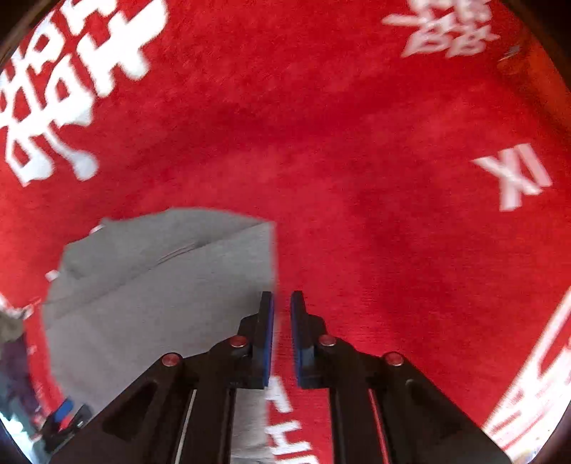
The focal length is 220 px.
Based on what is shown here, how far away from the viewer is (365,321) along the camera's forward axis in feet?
0.417

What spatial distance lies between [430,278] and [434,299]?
14 mm

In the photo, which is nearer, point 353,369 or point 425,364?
point 353,369

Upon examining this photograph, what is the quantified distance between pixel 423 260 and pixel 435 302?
0.098 feet

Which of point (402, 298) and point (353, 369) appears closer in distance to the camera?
point (353, 369)

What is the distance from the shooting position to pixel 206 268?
151 millimetres

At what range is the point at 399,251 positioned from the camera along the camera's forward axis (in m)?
0.130

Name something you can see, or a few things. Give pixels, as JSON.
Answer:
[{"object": "sweater", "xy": [161, 278]}, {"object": "red cloth", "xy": [64, 89]}]

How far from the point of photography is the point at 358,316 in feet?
0.423

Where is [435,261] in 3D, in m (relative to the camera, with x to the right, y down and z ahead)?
(0.104, 0.014, 0.120)

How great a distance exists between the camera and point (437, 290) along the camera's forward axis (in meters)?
0.115

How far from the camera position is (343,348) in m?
0.075

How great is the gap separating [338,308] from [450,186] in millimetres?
123

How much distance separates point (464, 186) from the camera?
0.389 ft

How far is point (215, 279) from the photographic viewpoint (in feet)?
0.486

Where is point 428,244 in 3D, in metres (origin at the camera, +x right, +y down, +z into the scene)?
(0.101, 0.002, 0.124)

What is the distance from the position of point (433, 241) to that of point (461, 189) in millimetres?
51
